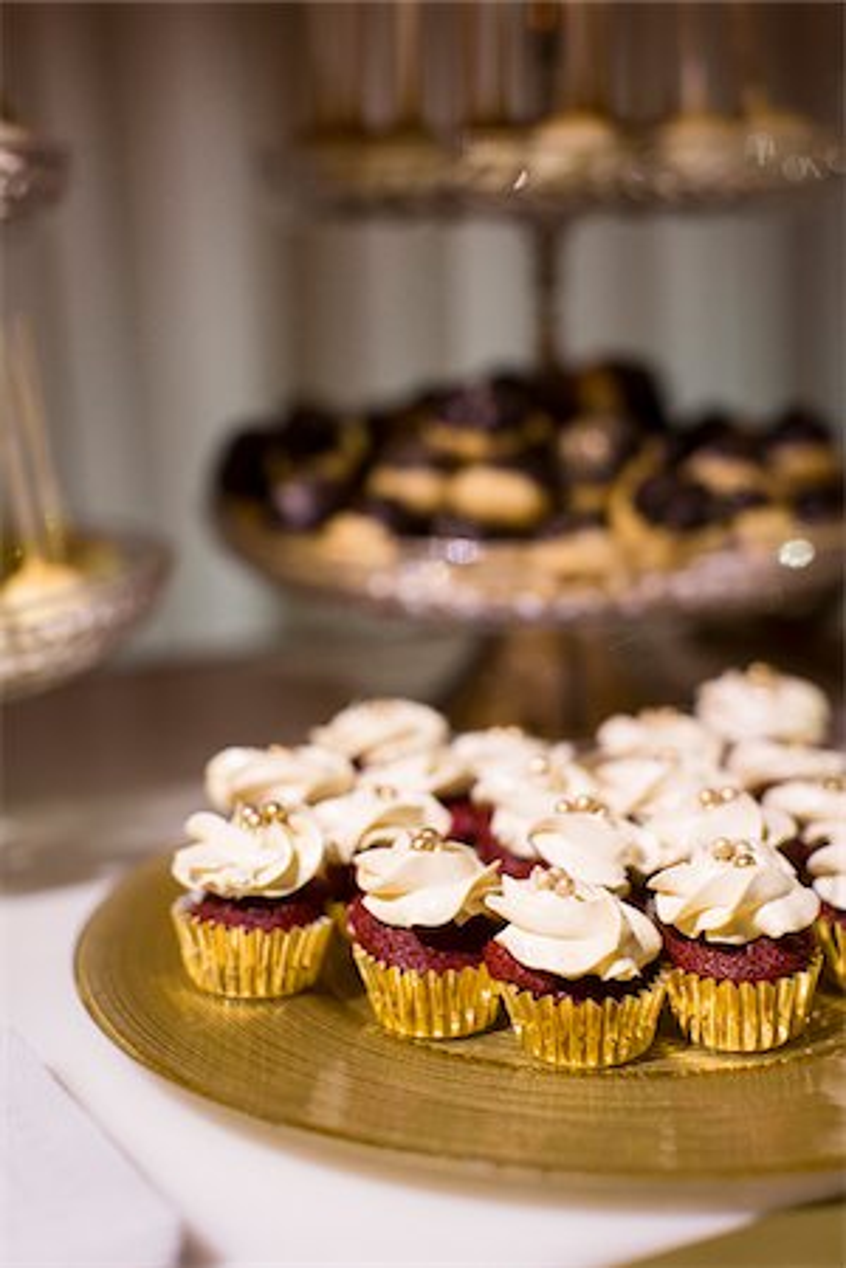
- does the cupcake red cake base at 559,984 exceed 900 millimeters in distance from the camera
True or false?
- False.
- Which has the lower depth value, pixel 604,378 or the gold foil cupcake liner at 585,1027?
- The closer one is the gold foil cupcake liner at 585,1027.
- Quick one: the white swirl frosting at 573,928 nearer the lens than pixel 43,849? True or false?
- True.
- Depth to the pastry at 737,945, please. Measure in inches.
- It's 28.0 inches away.
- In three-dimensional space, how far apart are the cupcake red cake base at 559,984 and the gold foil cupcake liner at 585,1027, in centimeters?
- 1.2 centimeters
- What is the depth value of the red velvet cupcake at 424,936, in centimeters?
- Roughly 72.1 centimeters.
